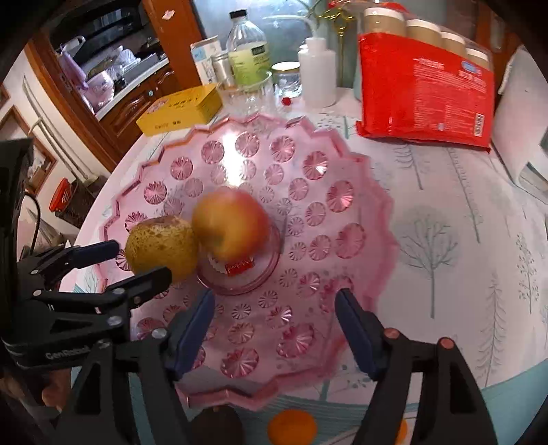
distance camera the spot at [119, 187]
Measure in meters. 0.313 m
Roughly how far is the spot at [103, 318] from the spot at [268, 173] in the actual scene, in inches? 8.0 in
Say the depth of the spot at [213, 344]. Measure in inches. 5.7 in
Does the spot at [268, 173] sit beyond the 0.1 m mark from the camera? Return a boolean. True
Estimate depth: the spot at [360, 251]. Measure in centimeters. 14.1 cm
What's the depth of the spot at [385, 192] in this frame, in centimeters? 13.8 cm
